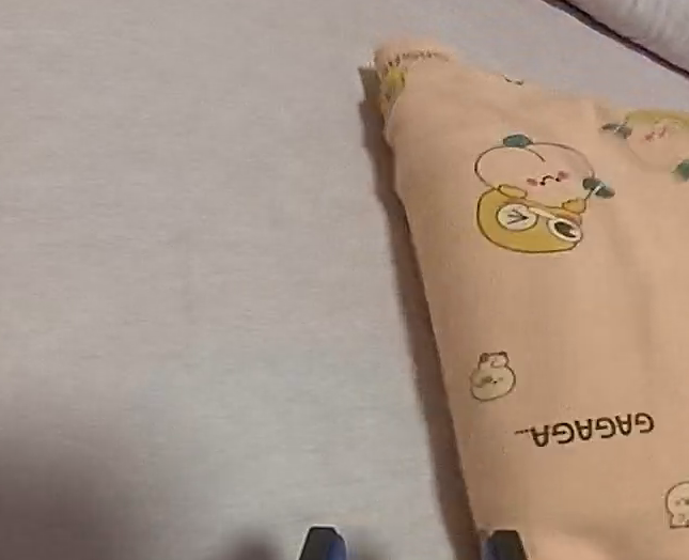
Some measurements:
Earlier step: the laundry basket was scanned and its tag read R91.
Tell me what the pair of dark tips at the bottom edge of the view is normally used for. They are normally used for gripping and holding objects.
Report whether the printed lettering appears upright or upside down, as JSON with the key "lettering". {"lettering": "upside down"}
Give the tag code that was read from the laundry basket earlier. The laundry basket's tag read R91.
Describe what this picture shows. A peach fabric item printed with cartoon characters and the word "GAGAGA..." lies on a pale greyish cloth surface, with two dark gripper tips at the bottom edge.
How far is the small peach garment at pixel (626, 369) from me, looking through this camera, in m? 0.173 m
